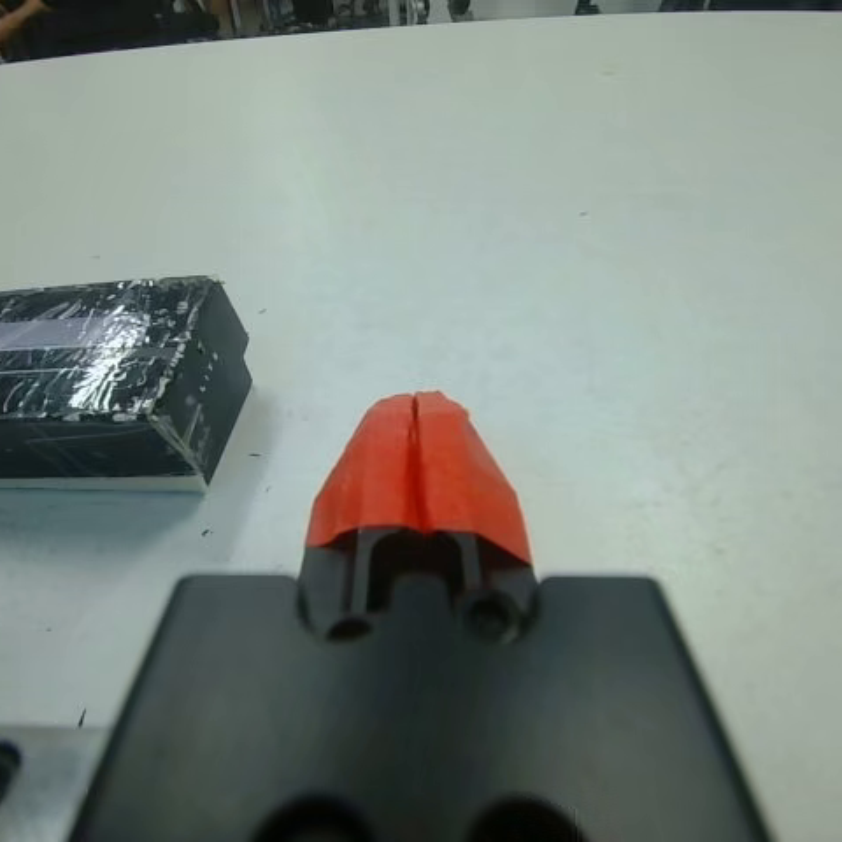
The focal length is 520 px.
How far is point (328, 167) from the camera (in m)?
0.294
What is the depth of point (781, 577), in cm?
11.8
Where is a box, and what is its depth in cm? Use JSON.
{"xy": [27, 462], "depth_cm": 14.1}
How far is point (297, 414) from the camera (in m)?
0.166
